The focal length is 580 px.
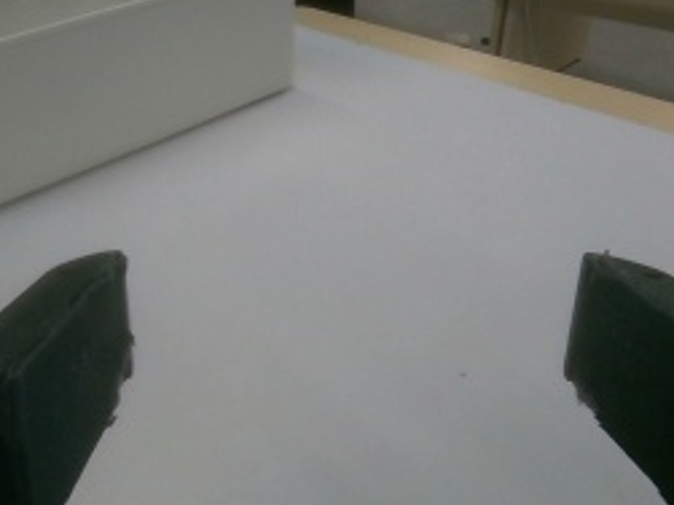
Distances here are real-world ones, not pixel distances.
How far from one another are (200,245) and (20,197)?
0.126 meters

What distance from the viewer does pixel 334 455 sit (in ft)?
0.682

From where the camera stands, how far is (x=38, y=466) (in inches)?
2.53

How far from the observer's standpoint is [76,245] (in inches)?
11.83

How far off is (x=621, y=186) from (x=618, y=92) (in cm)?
17.7

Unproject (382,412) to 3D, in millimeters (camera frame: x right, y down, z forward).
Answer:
(17, 60, 222)

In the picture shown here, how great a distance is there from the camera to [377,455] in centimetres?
20.8

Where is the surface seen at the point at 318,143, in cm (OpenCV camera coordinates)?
(-1.3, -7.1, 37.8)

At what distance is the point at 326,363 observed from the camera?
24.0cm

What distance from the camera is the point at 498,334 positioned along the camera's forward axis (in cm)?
25.1

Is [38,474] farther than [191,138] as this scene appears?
No

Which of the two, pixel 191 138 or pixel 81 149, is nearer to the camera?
pixel 81 149

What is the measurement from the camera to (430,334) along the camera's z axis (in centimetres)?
25.1

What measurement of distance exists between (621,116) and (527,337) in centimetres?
26.7

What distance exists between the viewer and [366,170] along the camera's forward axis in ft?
1.156

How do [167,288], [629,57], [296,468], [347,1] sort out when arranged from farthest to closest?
1. [629,57]
2. [347,1]
3. [167,288]
4. [296,468]

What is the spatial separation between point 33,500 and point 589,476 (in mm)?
188

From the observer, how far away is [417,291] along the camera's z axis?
0.272 meters

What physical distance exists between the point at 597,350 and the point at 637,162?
0.301m

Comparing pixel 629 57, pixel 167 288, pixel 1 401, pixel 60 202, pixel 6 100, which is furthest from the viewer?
pixel 629 57

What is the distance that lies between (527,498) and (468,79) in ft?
1.100

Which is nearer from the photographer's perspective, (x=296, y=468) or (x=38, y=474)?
(x=38, y=474)

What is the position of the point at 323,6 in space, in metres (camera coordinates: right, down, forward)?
(-0.030, -0.525, 1.238)
